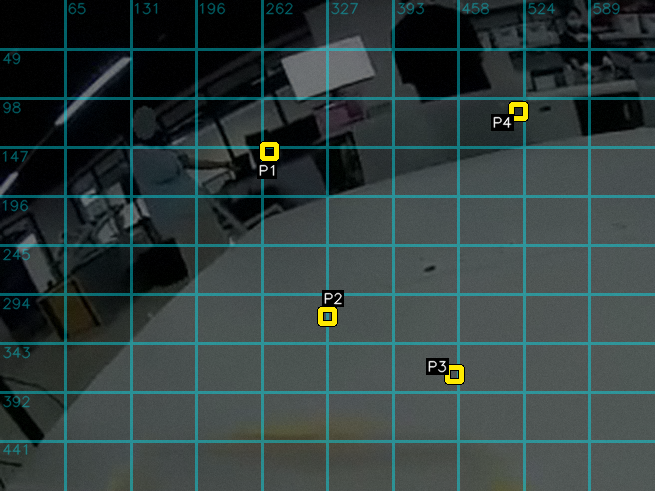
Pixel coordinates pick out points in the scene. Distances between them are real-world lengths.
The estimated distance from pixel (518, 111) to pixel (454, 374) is 86 centimetres.
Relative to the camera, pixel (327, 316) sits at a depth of 42 centimetres.
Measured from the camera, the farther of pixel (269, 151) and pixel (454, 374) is pixel (269, 151).
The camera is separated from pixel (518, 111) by 91 centimetres.
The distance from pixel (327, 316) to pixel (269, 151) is 463 centimetres.
